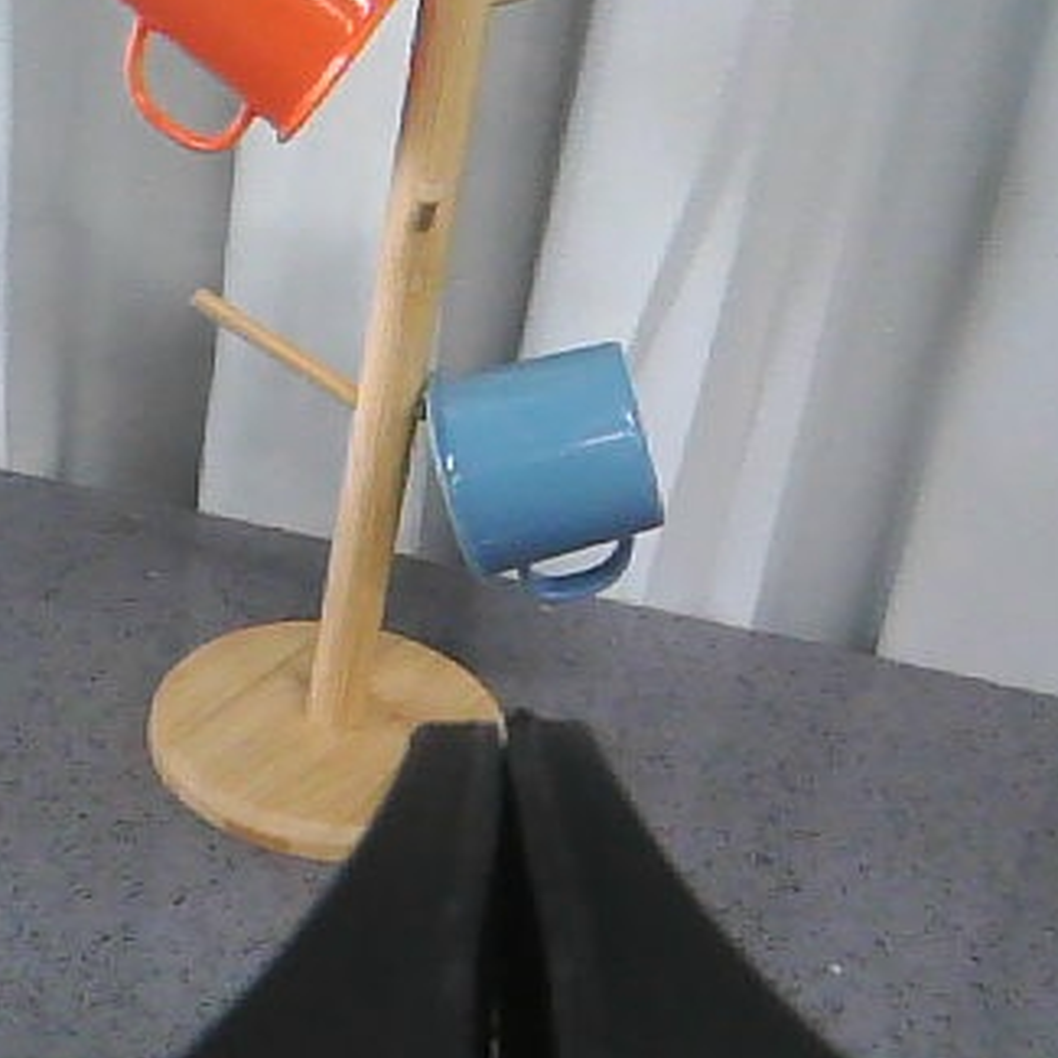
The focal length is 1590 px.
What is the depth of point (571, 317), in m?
0.658
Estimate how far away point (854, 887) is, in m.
0.559
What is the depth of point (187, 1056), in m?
0.072
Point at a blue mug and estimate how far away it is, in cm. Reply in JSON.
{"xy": [542, 454], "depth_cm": 51.0}
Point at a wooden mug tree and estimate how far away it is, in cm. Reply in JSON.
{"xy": [281, 730], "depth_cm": 56.2}
